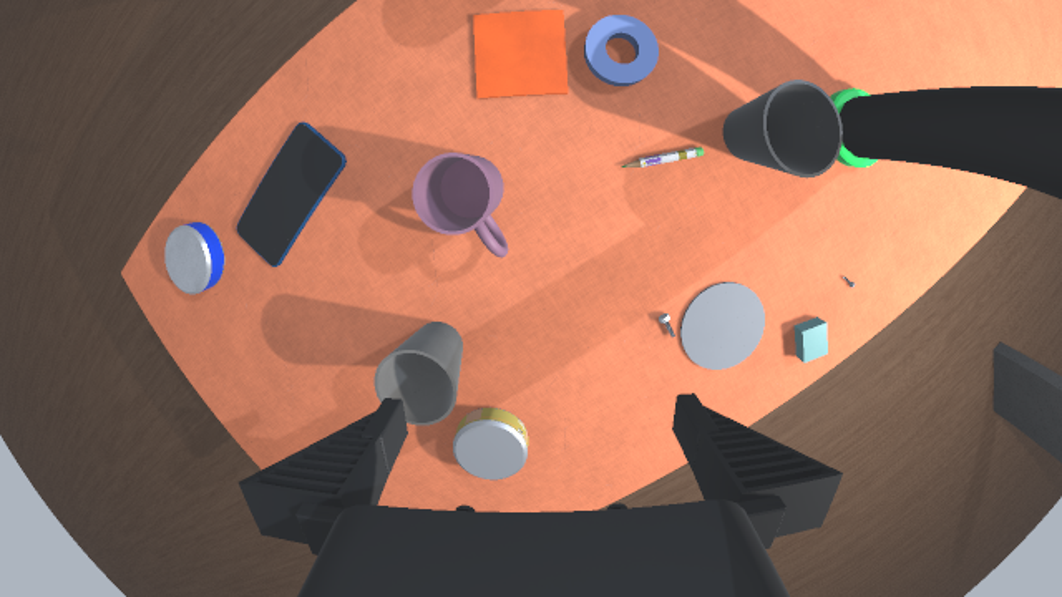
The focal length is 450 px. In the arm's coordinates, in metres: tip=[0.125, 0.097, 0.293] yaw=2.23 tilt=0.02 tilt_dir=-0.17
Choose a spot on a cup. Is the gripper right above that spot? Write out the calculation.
Cup: pixel (423, 373)
Where the gripper would land: (541, 254)
Error right in the picture ≈ -0.127 m
Error up in the picture ≈ -0.119 m
Picture right, in the arm's axes = (cos(yaw), sin(yaw)) = (cos(2.23), sin(2.23)) = (-0.612, 0.790)
Picture up, in the arm's axes = (-sin(yaw), cos(yaw)) = (-0.790, -0.612)
Move = error right · picture right + error up · picture up = -0.127 · (-0.612, 0.790) + (-0.119) · (-0.790, -0.612) = (0.172, -0.028) m
Goal = tip + move = (0.125, 0.097) + (0.172, -0.028) = (0.297, 0.069) m
Length of the move = √(0.172² + (-0.028)²) = 0.174 m
Lined up (within 0.02 m)? 0.174 ≥ 0.02, so no
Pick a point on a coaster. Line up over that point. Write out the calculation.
Coaster: pixel (722, 325)
Where the gripper would land: (541, 254)
Error right in the picture ≈ 0.198 m
Error up in the picture ≈ -0.080 m
Picture right, in the arm's axes = (cos(yaw), sin(yaw)) = (cos(2.23), sin(2.23)) = (-0.612, 0.790)
Picture up, in the arm's axes = (-sin(yaw), cos(yaw)) = (-0.790, -0.612)
Move = error right · picture right + error up · picture up = 0.198 · (-0.612, 0.790) + (-0.080) · (-0.790, -0.612) = (-0.058, 0.205) m
Goal = tip + move = (0.125, 0.097) + (-0.058, 0.205) = (0.067, 0.302) m
Length of the move = √((-0.058)² + 0.205²) = 0.213 m
Already lined up (within 0.02 m)? 0.213 ≥ 0.02, so no
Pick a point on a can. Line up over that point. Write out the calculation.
Can: pixel (490, 443)
Where the gripper would land: (541, 254)
Error right in the picture ≈ -0.060 m
Error up in the picture ≈ -0.201 m
Picture right, in the arm's axes = (cos(yaw), sin(yaw)) = (cos(2.23), sin(2.23)) = (-0.612, 0.790)
Picture up, in the arm's axes = (-sin(yaw), cos(yaw)) = (-0.790, -0.612)
Move = error right · picture right + error up · picture up = -0.060 · (-0.612, 0.790) + (-0.201) · (-0.790, -0.612) = (0.196, 0.076) m
Goal = tip + move = (0.125, 0.097) + (0.196, 0.076) = (0.321, 0.173) m
Length of the move = √(0.196² + 0.076²) = 0.210 m
Already lined up (within 0.02 m)? 0.210 ≥ 0.02, so no
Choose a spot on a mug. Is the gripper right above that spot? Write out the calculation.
Mug: pixel (460, 198)
Where the gripper would land: (541, 254)
Error right in the picture ≈ -0.078 m
Error up in the picture ≈ 0.059 m
Picture right, in the arm's axes = (cos(yaw), sin(yaw)) = (cos(2.23), sin(2.23)) = (-0.612, 0.790)
Picture up, in the arm's axes = (-sin(yaw), cos(yaw)) = (-0.790, -0.612)
Move = error right · picture right + error up · picture up = -0.078 · (-0.612, 0.790) + 0.059 · (-0.790, -0.612) = (0.001, -0.098) m
Goal = tip + move = (0.125, 0.097) + (0.001, -0.098) = (0.126, -0.001) m
Length of the move = √(0.001² + (-0.098)²) = 0.098 m
Lined up (within 0.02 m)? 0.098 ≥ 0.02, so no
